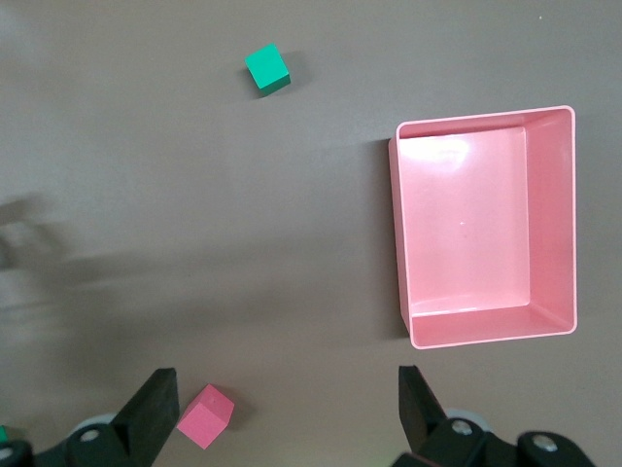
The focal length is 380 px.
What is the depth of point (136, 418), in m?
0.12
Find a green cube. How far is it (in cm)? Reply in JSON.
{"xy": [265, 69], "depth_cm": 53.6}
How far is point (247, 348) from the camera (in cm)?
64.7
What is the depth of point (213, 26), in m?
0.57
